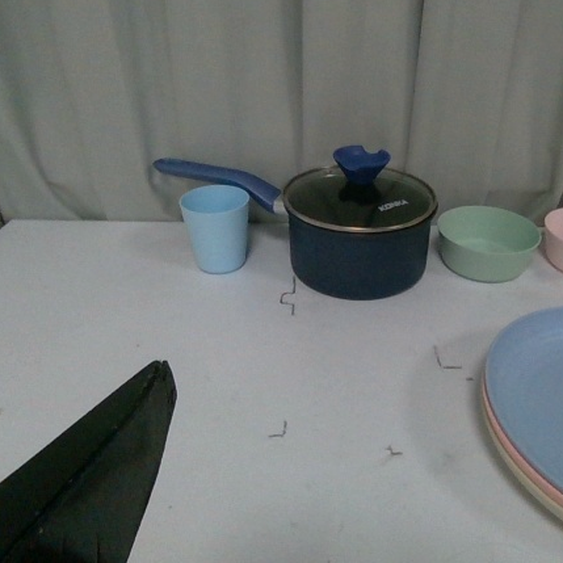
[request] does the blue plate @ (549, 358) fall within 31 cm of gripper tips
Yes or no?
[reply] No
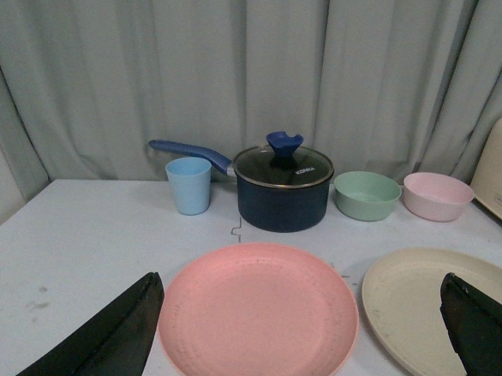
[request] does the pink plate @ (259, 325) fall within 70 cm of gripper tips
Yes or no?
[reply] Yes
